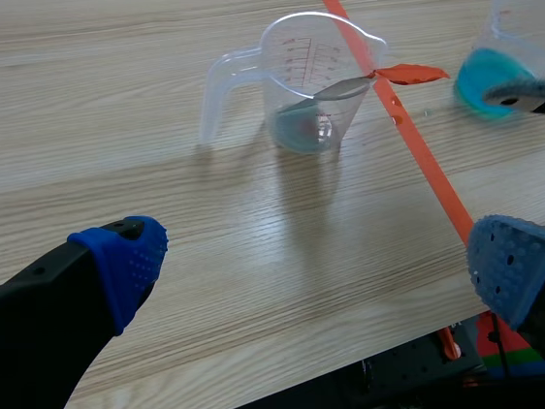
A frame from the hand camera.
pixel 286,263 range from camera (cm) = 29.8
range pixel 430,308 to pixel 528,281 (cm) = 22.3
true distance pixel 286,263 to pixel 419,294 (cm) = 10.8
sensor-to-pixel 528,281 distance (cm) = 8.7
